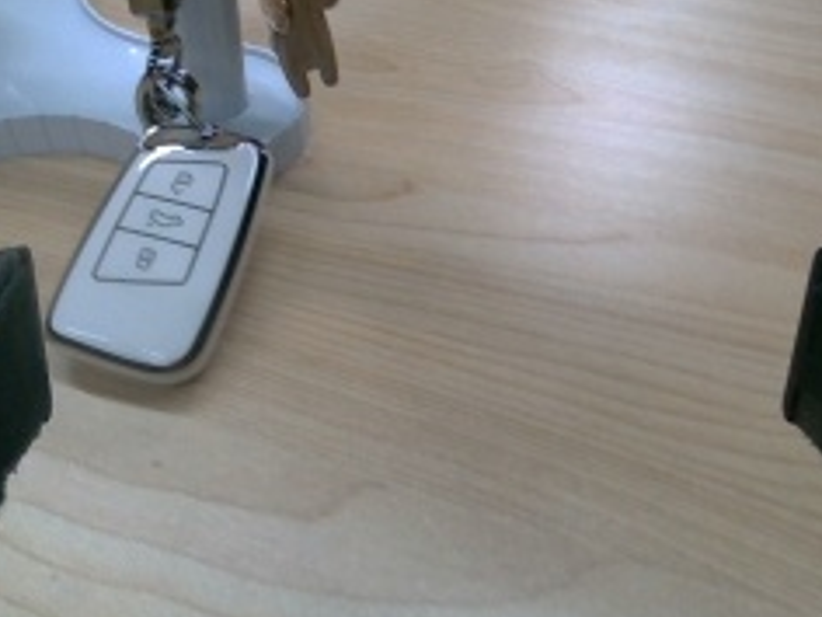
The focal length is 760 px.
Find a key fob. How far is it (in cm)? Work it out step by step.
Position in the image: (148, 291)
Endpoints: (113, 371), (215, 134)
Size in the image = √((215 − 113)² + (371 − 134)²) = 258 px
Actual size ≈ 6.5 cm
Depth = focal length × actual size / size in the image = 760 × 6.5 / 258 = 19.1 cm
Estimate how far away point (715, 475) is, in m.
0.175
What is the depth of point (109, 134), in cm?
23.6
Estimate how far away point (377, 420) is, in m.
0.183
